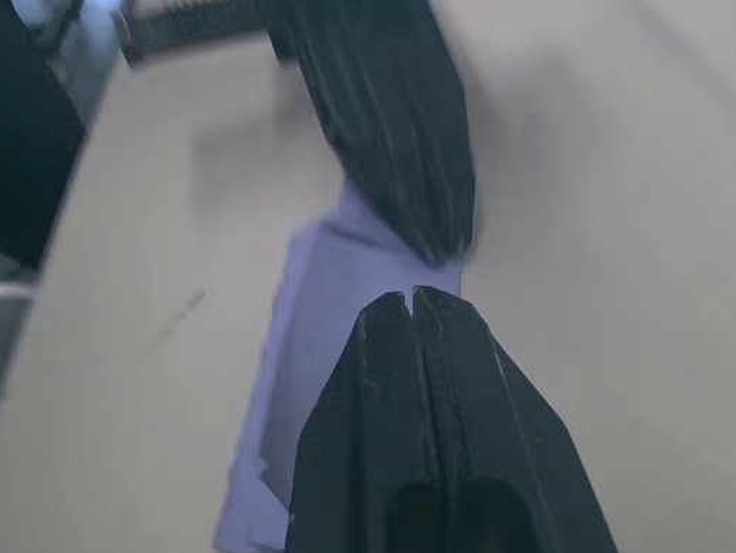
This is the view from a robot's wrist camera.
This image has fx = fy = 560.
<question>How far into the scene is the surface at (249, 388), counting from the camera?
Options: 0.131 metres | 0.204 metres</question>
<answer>0.131 metres</answer>
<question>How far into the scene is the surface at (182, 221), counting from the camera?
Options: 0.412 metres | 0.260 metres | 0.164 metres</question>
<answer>0.164 metres</answer>
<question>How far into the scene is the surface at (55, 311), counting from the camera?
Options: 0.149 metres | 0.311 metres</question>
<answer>0.149 metres</answer>
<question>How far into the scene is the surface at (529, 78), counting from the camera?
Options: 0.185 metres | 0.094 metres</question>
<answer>0.185 metres</answer>
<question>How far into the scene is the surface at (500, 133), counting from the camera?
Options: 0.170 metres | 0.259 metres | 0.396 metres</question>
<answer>0.170 metres</answer>
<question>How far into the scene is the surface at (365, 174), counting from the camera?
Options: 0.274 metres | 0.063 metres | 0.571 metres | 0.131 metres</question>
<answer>0.131 metres</answer>
